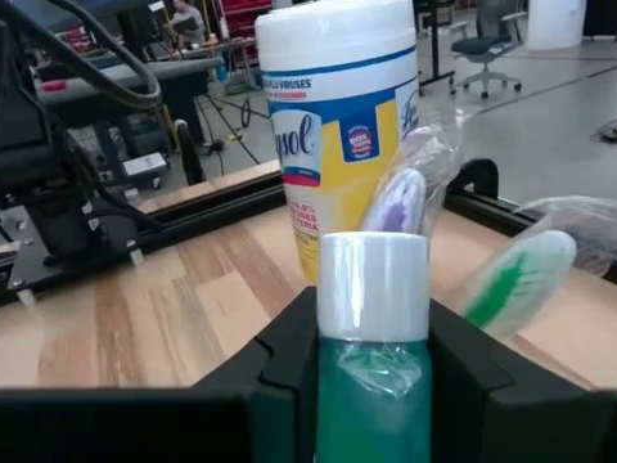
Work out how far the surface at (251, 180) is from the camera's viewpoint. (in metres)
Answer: approx. 0.566 m
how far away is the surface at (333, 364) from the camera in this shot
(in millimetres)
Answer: approx. 78 mm
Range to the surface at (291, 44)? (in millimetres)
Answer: approx. 251 mm
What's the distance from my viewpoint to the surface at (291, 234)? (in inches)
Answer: approx. 18.0 in
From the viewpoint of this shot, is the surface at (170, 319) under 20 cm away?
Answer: no
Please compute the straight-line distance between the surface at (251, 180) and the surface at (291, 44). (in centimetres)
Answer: approx. 32.5 cm
